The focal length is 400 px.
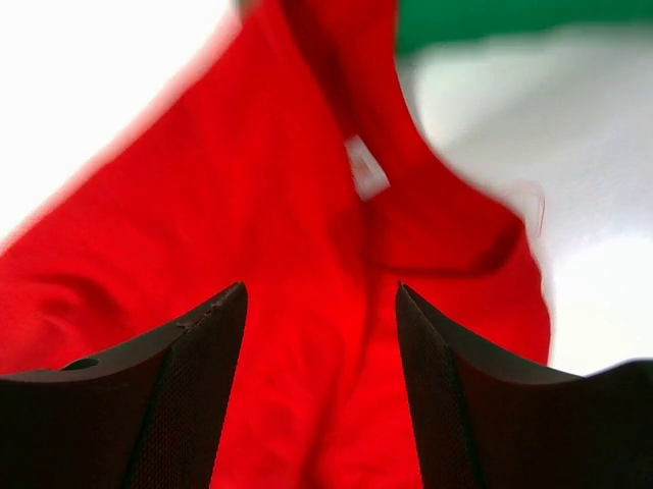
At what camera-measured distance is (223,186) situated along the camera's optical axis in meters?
0.227

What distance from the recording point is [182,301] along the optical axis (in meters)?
0.259

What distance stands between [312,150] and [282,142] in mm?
17

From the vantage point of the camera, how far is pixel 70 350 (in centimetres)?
30.6

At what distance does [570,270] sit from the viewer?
0.194m

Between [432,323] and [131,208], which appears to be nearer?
[432,323]

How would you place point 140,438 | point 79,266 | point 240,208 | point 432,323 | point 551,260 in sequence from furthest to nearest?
1. point 79,266
2. point 240,208
3. point 551,260
4. point 432,323
5. point 140,438

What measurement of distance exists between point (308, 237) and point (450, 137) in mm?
91

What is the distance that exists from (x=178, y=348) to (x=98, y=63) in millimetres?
222

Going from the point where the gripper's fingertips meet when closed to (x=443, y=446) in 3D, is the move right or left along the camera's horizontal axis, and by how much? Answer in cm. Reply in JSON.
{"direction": "right", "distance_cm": 2.8}

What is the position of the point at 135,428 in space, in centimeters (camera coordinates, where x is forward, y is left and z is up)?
(6.8, 3.4, -3.2)

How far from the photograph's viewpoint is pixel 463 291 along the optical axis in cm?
20.9

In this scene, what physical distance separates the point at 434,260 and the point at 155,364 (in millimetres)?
159

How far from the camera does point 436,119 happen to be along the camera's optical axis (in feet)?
0.632

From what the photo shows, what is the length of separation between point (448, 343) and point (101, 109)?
249 millimetres

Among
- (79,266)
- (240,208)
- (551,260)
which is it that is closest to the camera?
(551,260)

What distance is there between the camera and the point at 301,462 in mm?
271

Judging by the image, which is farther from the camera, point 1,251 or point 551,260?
point 1,251

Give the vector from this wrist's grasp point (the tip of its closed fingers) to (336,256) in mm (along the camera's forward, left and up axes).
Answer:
(75, -6, 11)

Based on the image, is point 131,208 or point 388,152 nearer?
point 388,152

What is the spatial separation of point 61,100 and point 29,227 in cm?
10.0

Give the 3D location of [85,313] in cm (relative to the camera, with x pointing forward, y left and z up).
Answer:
(28.6, 18.1, -5.2)

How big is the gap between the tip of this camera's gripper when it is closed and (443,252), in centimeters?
8.6

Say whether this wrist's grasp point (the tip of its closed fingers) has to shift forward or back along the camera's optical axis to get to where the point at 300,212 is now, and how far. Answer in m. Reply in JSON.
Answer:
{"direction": "forward", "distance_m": 0.072}

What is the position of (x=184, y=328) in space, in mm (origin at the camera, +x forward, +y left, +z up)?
(99, 38, -22)

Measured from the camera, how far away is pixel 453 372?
76mm

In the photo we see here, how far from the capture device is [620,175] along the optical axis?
6.98 inches
